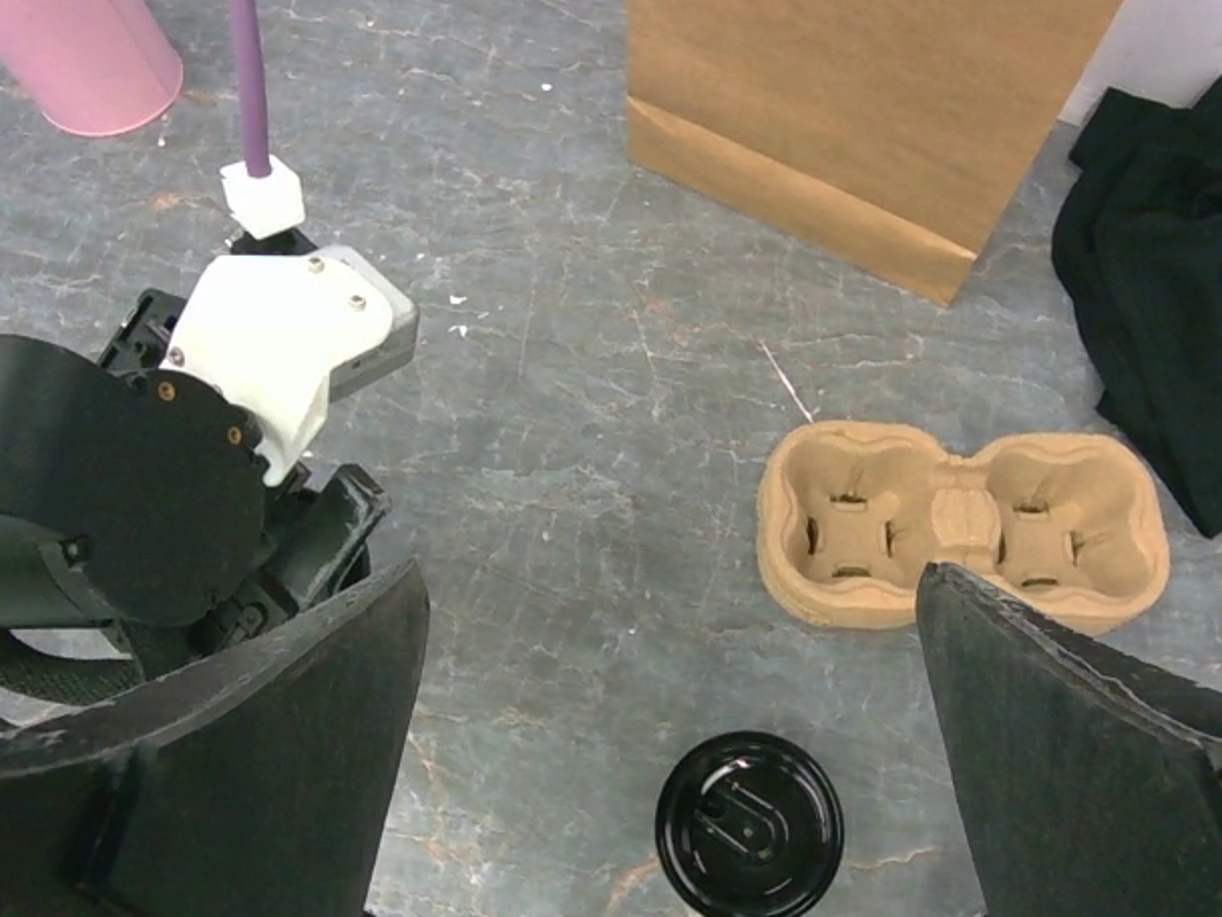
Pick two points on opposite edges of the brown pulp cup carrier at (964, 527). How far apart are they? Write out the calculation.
True size ~ 22.0 cm
Opposite edges: (757, 521), (1165, 534)
Size in pixels = sqrt((1165 - 757)**2 + (534 - 521)**2) = 408 px
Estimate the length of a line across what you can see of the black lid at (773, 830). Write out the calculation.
True size ~ 8.9 cm
Opposite edges: (656, 830), (843, 830)
Size in pixels = 843 - 656 = 187 px
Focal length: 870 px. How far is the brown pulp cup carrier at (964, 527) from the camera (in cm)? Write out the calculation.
Depth = focal length * true size / size in pixels = 870 * 22.0 / 408 = 46.9 cm
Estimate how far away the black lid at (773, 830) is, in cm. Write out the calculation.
Depth = focal length * true size / size in pixels = 870 * 8.9 / 187 = 41.4 cm
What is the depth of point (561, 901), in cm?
45.8
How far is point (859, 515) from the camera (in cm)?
50.5
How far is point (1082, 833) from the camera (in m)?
0.09
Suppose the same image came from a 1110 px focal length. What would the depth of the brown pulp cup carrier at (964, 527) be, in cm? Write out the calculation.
Depth = focal length * true size / size in pixels = 1110 * 22.0 / 408 = 59.9 cm
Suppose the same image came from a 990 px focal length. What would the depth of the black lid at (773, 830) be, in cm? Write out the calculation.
Depth = focal length * true size / size in pixels = 990 * 8.9 / 187 = 47.1 cm
